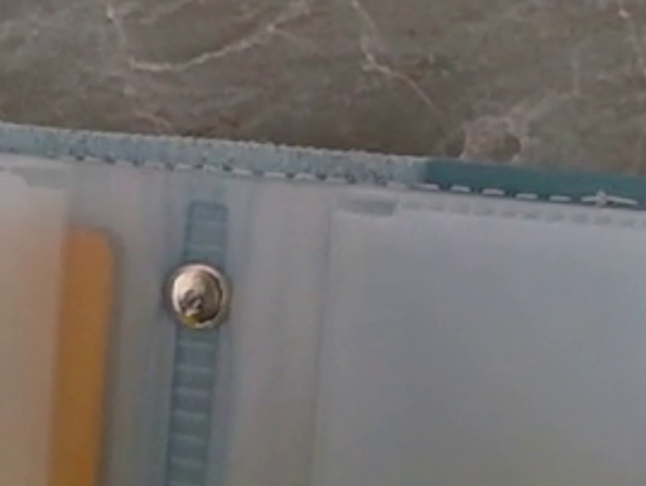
<question>Compute the depth of point [168, 137] in camera coordinates. Use a full sentence.</question>
<answer>From the viewpoint of this photo, point [168, 137] is 9cm away.</answer>
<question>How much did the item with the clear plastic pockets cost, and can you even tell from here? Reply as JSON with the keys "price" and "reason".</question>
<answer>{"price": null, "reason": "The photo can't show what it cost."}</answer>
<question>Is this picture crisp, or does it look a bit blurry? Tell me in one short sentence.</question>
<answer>It looks rather soft and blurry, with little fine detail.</answer>
<question>Checking: how far is the card holder located at [644, 190] from my camera right now? Use a full sentence.</question>
<answer>Looking through the camera, the card holder located at [644, 190] is about 9cm away.</answer>
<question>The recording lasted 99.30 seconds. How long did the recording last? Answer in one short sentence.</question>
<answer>The recording lasted 99.30 seconds.</answer>
<question>Along the viewing direction, how far away is point [448, 470]? Use a full sentence.</question>
<answer>The distance between the camera and point [448, 470] comes out to 9cm.</answer>
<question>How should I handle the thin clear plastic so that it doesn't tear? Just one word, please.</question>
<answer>Gently</answer>
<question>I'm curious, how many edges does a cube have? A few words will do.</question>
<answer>Twelve edges</answer>
